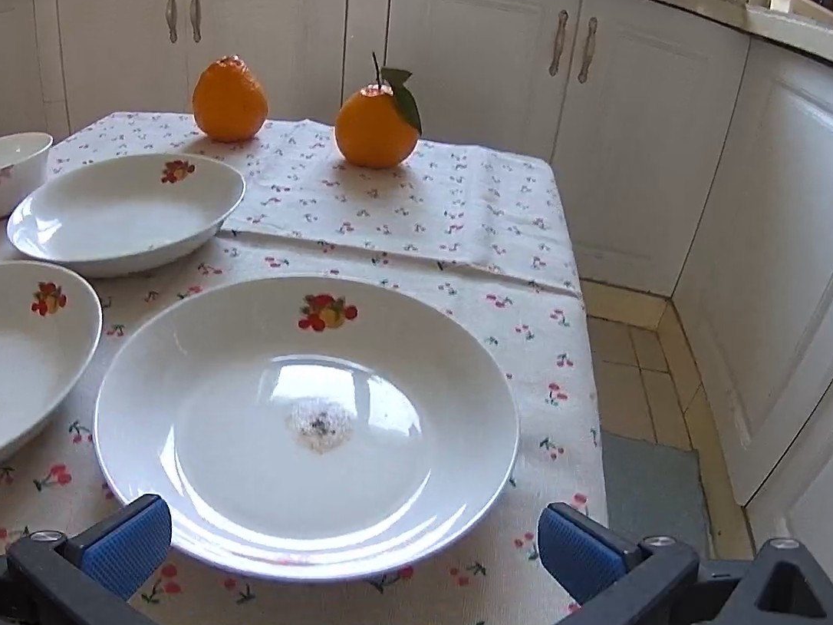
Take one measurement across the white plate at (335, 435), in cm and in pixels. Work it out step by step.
True size ≈ 17.4 cm
Opposite edges: (95, 428), (518, 428)
Apparent size = 518 - 95 = 423 px
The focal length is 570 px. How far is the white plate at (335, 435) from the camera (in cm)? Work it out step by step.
Depth = focal length × true size / apparent size = 570 × 17.4 / 423 = 23.4 cm
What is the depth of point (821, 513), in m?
0.553
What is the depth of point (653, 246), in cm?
116.8
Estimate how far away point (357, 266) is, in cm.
38.3
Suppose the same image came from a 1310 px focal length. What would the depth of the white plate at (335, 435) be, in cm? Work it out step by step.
Depth = focal length × true size / apparent size = 1310 × 17.4 / 423 = 53.9 cm
